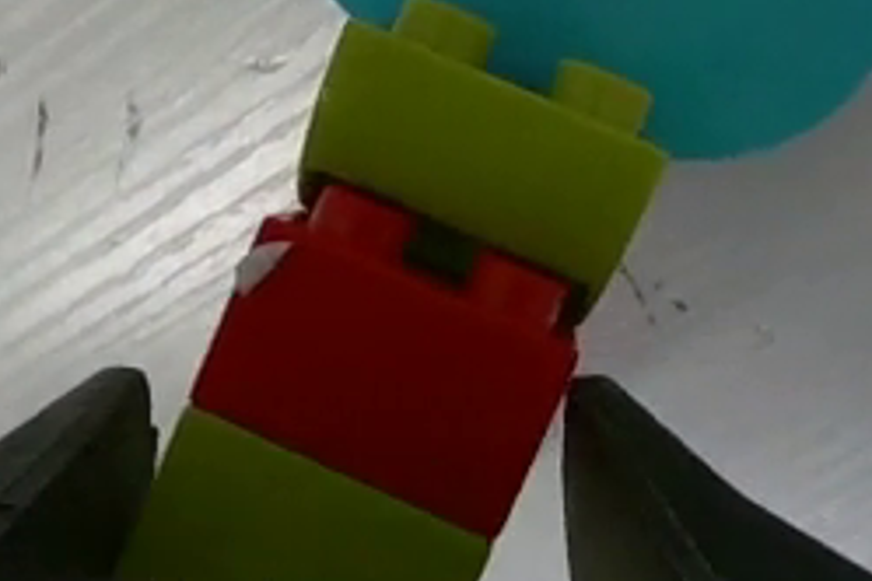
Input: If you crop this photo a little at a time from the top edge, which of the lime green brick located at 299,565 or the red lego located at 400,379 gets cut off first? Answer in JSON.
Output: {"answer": "the red lego"}
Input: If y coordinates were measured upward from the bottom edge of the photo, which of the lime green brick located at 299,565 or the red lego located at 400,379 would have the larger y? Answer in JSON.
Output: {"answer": "the red lego"}
